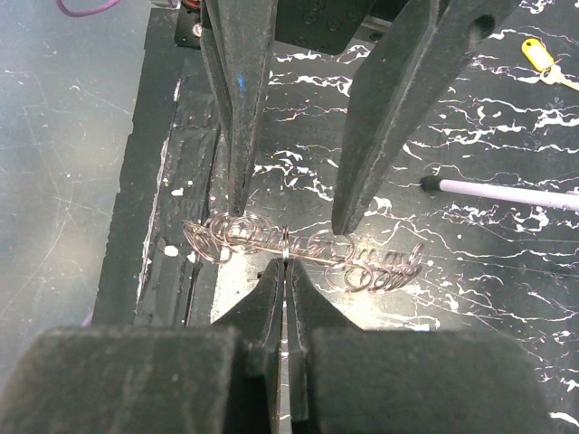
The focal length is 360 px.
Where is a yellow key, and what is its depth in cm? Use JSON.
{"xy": [536, 51], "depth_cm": 45.5}
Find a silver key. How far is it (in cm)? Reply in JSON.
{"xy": [552, 76], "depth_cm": 45.1}
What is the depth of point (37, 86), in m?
0.49
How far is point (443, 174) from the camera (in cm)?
44.4
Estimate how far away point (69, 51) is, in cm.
49.9
